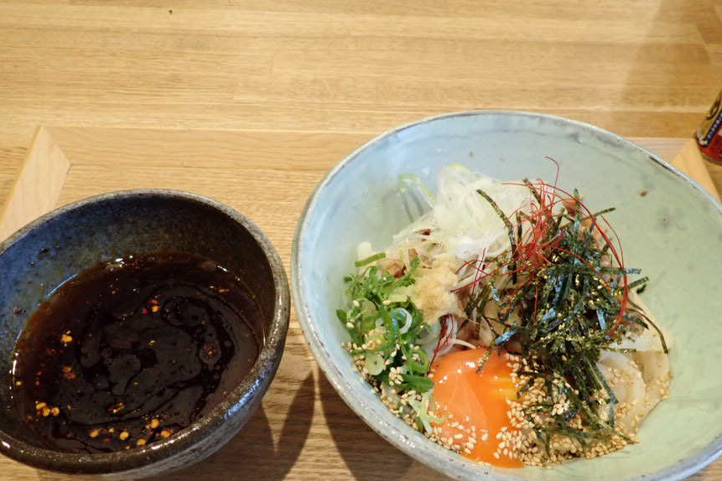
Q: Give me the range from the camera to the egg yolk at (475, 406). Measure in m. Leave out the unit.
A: 0.260
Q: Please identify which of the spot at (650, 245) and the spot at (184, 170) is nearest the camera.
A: spot at (650, 245)
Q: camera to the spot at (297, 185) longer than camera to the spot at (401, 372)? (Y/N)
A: Y
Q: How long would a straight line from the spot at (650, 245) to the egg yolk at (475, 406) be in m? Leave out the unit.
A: 0.112
